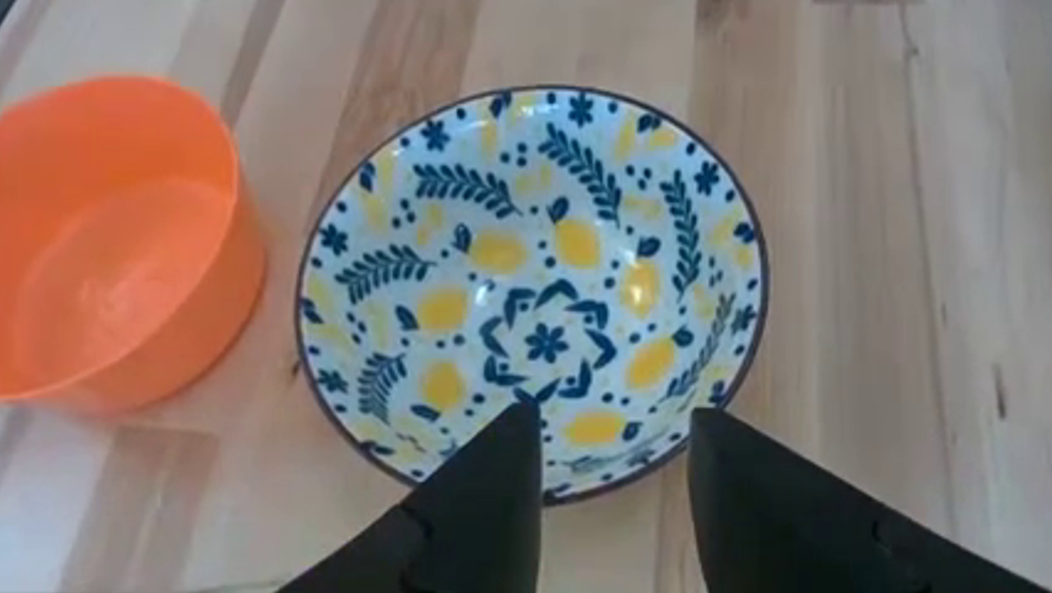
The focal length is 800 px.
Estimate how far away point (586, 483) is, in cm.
18.3
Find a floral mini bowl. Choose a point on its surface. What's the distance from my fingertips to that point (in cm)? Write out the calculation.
Where the fingertips would meet: pixel (619, 438), depth ≈ 10.9 cm
Floral mini bowl: pixel (537, 282), depth ≈ 25.3 cm
Forward = object depth - fingertip depth = 25.3 - 10.9 = 14.4 cm
Right of the fingertips ≈ -1.2 cm
Down from the fingertips ≈ -2.5 cm
Straight-line distance = sqrt(forward^2 + right^2 + down^2) = sqrt(14.4^2 + (-1.2)^2 + (-2.5)^2) = 14.7 cm
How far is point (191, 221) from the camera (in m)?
0.297
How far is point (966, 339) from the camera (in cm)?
23.5
